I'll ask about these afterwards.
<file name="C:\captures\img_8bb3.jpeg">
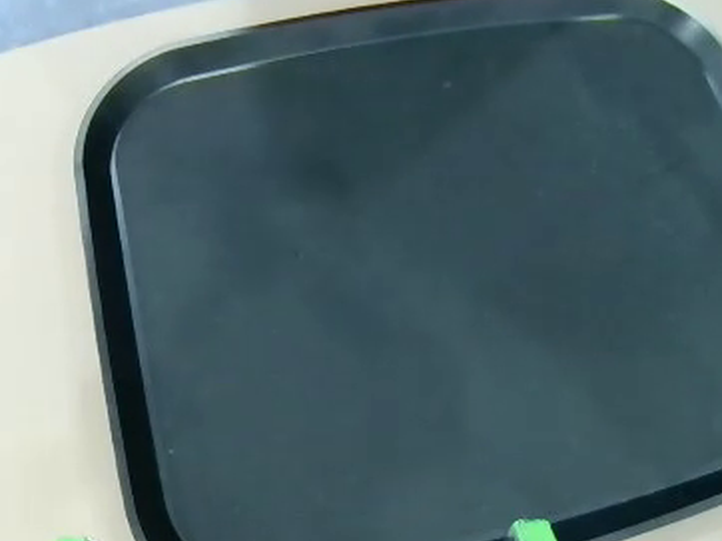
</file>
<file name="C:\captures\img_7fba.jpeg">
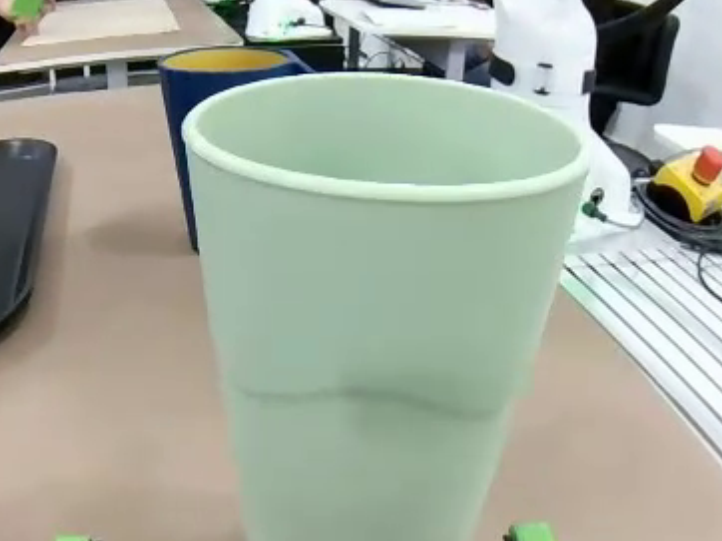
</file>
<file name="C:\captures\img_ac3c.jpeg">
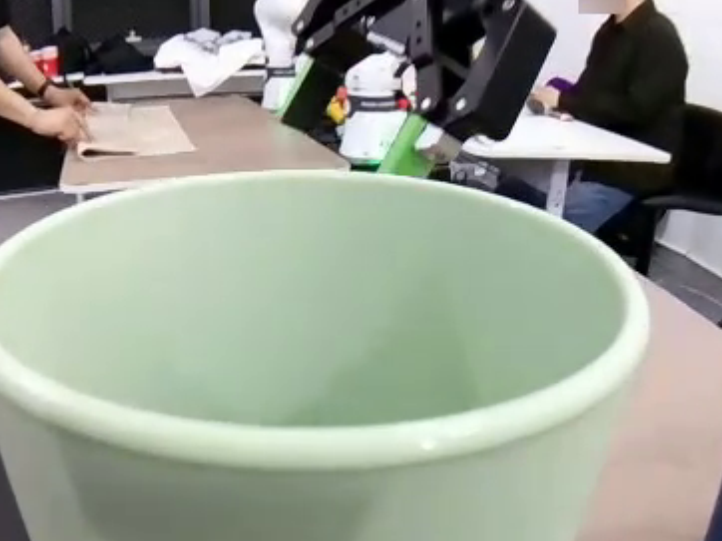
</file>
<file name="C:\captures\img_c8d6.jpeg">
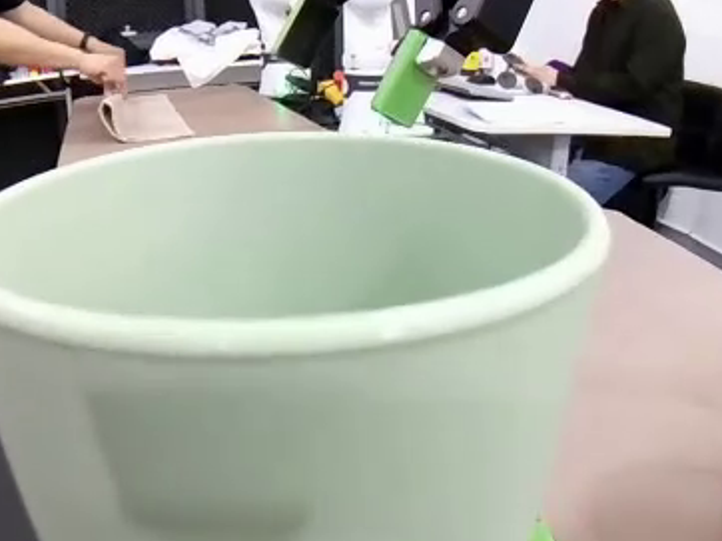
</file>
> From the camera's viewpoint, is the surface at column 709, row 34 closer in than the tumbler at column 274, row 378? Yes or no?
No.
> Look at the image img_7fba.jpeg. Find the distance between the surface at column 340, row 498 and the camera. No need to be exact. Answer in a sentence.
It's roughly 6 inches from the lens.
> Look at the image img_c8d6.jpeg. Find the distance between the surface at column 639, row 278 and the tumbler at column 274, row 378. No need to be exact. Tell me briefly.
About 20 inches apart.
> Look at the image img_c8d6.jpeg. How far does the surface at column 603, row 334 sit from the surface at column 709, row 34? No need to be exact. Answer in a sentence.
My estimate is 122 inches.
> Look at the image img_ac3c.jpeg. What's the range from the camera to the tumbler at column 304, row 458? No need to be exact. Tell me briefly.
Approximately 2 inches.
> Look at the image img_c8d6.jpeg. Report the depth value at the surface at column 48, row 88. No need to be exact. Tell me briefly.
Roughly 142 inches.
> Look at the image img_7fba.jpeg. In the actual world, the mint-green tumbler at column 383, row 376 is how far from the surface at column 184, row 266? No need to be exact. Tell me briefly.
Close to 12 inches.
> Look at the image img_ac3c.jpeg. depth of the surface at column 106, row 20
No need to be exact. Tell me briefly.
Roughly 161 inches.
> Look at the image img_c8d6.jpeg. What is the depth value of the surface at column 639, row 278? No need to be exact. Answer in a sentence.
I'd estimate 20 inches.
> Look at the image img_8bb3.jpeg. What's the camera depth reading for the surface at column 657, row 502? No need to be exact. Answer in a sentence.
It's roughly 11 inches from the lens.
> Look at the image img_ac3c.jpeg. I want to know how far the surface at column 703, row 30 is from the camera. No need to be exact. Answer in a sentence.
The surface at column 703, row 30 sits about 118 inches away.
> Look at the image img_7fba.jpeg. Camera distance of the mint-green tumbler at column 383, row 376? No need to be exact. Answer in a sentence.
The camera is 5 inches from the mint-green tumbler at column 383, row 376.
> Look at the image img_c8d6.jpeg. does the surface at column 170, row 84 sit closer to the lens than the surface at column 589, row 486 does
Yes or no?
No.
